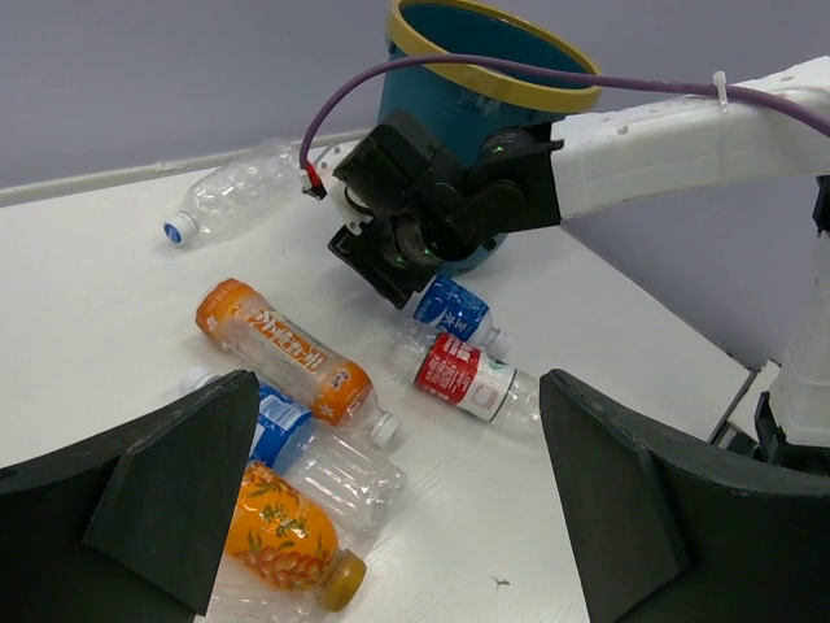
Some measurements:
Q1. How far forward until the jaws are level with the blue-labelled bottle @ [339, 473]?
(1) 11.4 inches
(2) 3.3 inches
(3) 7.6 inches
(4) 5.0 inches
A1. (2)

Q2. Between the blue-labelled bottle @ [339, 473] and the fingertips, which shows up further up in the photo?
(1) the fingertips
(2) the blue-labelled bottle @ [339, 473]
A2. (1)

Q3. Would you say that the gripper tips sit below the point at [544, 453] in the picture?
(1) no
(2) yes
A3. (1)

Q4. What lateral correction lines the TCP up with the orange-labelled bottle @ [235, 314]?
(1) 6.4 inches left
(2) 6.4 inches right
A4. (1)

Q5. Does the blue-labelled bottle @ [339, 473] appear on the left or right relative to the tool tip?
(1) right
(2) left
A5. (2)

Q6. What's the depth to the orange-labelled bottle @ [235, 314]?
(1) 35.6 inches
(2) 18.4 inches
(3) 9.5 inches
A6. (2)

